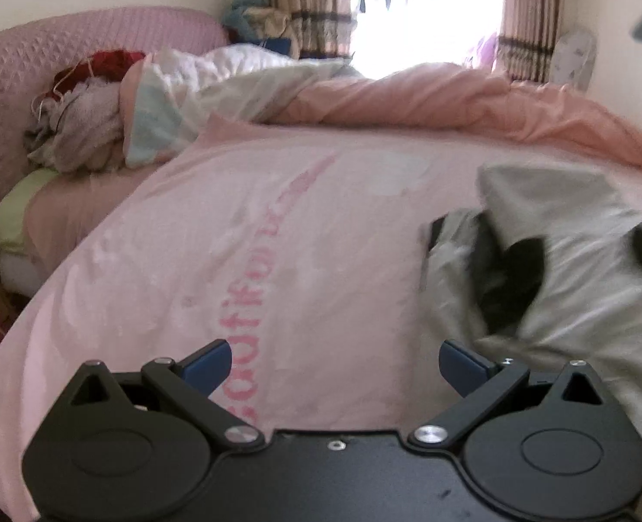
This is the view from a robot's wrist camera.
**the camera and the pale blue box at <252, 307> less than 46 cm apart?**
No pale blue box in view.

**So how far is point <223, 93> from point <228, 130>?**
14.1 cm.

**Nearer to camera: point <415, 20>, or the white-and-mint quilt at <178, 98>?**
The white-and-mint quilt at <178, 98>.

